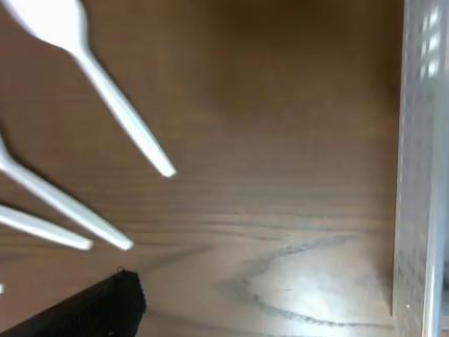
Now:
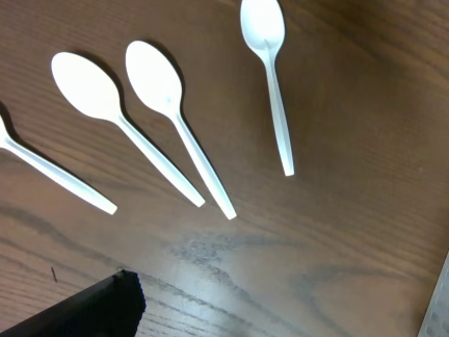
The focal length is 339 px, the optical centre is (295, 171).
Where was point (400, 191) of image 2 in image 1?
[311, 140]
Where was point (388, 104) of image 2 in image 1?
[253, 36]
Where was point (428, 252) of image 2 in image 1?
[372, 197]
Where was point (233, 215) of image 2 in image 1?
[127, 244]
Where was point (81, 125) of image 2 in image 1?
out of view
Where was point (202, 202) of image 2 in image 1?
[87, 242]
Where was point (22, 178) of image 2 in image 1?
out of view
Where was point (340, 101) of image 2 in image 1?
[191, 58]
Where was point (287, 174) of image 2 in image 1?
[166, 174]
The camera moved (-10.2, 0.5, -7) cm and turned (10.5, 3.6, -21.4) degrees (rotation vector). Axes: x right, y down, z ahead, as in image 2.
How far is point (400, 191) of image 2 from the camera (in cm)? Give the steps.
Match in image 1: (311, 140)
Lens distortion: small
Corrected for the turn = (311, 140) rotated by (-10.5, -3.6, 21.4) degrees = (289, 205)
Parallax in x = 289 - 400 = -111 px
Pixels from centre = 289 - 295 = -6 px
Depth = (focal length · move right - pixels from centre · move ahead) / parallax = (339 · (-10.2) - (-6) · (-7)) / (-111) = (-3457.8 - 42) / (-111) = -3499.8 / (-111) = 31.5 cm
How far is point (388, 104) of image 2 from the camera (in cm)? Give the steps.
Match in image 1: (253, 36)
Lens distortion: small
Corrected for the turn = (253, 36) rotated by (-10.5, -3.6, 21.4) degrees = (273, 93)
Parallax in x = 273 - 388 = -115 px
Pixels from centre = 273 - 295 = -22 px
Depth = (focal length · move right - pixels from centre · move ahead) / parallax = (339 · (-10.2) - (-22) · (-7)) / (-115) = (-3457.8 - 154) / (-115) = -3611.8 / (-115) = 31.4 cm
